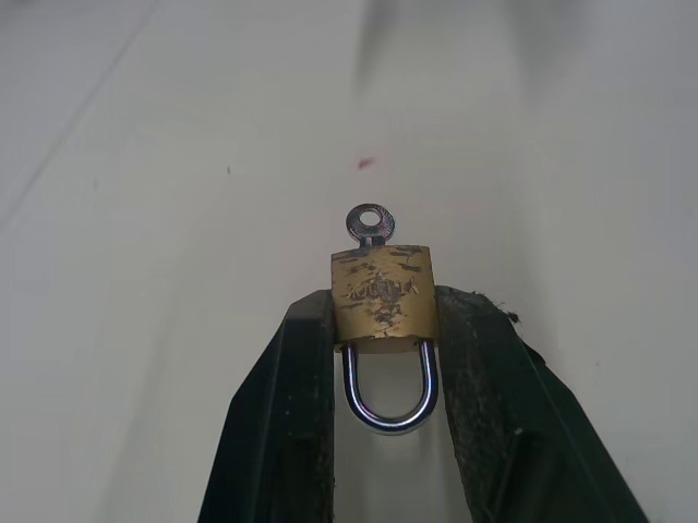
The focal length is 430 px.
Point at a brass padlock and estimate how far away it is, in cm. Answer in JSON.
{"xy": [384, 296], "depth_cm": 9.0}
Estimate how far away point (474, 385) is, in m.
0.070
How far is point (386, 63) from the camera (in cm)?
19.8
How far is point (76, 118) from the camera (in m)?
0.278
